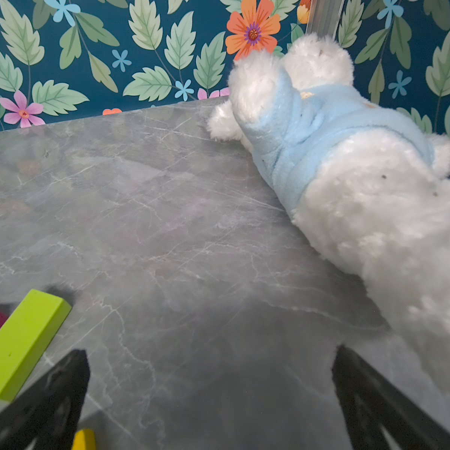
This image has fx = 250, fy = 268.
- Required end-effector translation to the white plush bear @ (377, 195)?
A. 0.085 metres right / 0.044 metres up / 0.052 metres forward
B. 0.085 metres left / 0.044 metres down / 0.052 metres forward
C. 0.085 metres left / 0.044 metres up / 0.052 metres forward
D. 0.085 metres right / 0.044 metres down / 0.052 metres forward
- A
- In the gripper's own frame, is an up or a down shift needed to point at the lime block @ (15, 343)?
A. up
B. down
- B
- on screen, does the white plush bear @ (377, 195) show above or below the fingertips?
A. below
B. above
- B
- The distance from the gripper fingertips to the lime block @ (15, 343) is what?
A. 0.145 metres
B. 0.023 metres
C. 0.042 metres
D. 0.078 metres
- A
